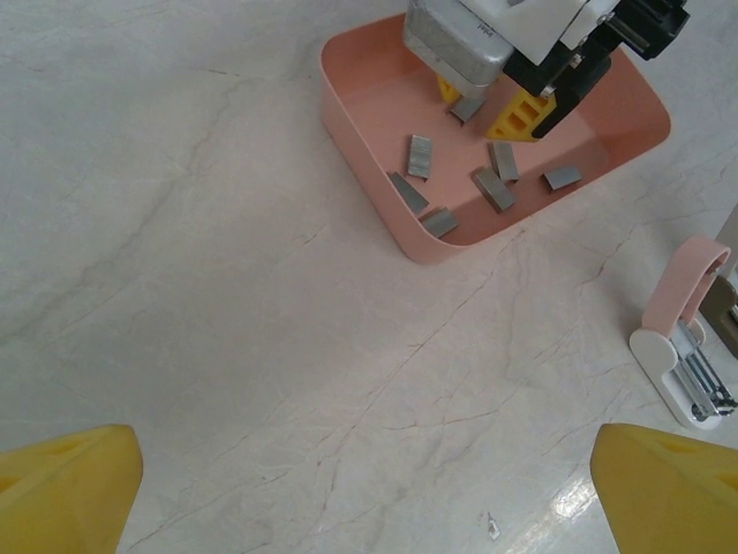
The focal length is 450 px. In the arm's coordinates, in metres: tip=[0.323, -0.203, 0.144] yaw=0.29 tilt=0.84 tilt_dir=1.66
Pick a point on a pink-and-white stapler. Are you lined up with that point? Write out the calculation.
Pink-and-white stapler: pixel (683, 346)
Going straight down, the gripper lands at: (307, 450)
Error right in the image ~ 0.198 m
Error up in the image ~ 0.049 m
Image right, in the arm's axes = (cos(yaw), sin(yaw)) = (cos(0.29), sin(0.29)) = (0.958, 0.286)
Image up, in the arm's axes = (-sin(yaw), cos(yaw)) = (-0.286, 0.958)
Move = error right * image right + error up * image up = 0.198 * (0.958, 0.286) + 0.049 * (-0.286, 0.958) = (0.176, 0.104) m
Target = tip + move = (0.323, -0.203) + (0.176, 0.104) = (0.499, -0.099) m
Distance to move = sqrt(0.176**2 + 0.104**2) = 0.204 m
Lined up (within 0.02 m)? 0.204 >= 0.02, so no
